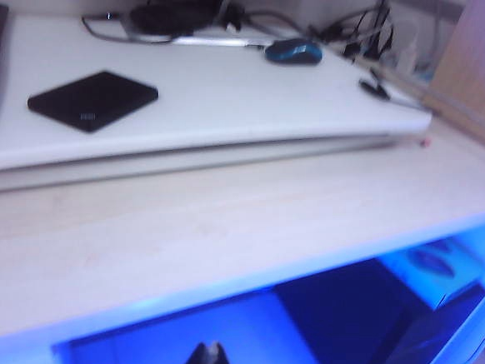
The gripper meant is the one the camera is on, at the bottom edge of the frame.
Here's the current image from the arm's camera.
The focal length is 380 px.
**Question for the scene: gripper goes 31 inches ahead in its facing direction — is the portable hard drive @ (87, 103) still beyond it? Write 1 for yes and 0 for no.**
0

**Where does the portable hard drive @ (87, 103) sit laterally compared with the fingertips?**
Left 6.3 inches

